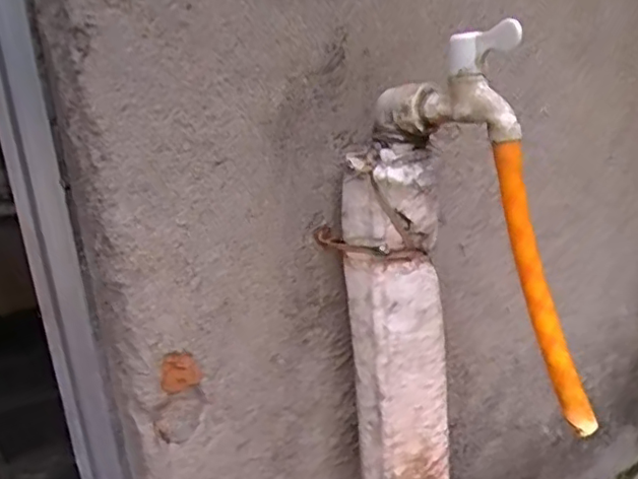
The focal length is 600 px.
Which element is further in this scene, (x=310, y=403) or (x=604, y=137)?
(x=604, y=137)

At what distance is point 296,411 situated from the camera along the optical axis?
570mm

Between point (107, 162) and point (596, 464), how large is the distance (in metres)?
0.93

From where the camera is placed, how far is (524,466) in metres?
0.86

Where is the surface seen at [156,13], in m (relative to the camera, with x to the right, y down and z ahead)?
(-0.114, -0.159, 0.425)

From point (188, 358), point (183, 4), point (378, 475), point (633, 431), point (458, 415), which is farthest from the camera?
point (633, 431)

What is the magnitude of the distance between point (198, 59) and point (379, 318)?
0.25 meters

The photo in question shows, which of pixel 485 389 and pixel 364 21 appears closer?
pixel 364 21

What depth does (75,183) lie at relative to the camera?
0.46m

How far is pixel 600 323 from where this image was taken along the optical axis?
922mm

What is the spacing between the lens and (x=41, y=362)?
4.908ft

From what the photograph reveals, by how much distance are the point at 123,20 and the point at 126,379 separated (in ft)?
0.89

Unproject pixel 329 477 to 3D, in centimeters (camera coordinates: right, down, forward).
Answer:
(1.1, 24.5, 62.0)

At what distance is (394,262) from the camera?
1.637ft

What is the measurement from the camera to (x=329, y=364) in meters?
0.58

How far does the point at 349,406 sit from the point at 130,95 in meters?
0.36

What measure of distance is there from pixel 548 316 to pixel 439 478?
0.703ft

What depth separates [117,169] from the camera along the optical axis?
0.43m

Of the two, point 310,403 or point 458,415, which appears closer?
point 310,403

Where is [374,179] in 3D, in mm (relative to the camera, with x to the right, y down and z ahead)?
(44, -48, 481)

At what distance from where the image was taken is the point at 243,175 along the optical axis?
480 mm

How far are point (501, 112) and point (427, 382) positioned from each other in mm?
241

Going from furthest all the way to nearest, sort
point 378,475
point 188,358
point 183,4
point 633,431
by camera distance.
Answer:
1. point 633,431
2. point 378,475
3. point 188,358
4. point 183,4
